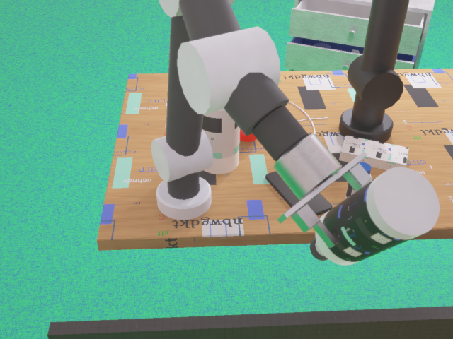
The real-world distance between the bottle @ (379, 217) and the box @ (375, 152) is approximately 0.71 m.
The box @ (375, 152) has a depth from the camera of 1.15 m.
The spot at (398, 105) and the spot at (204, 207) are 0.63 m apart.
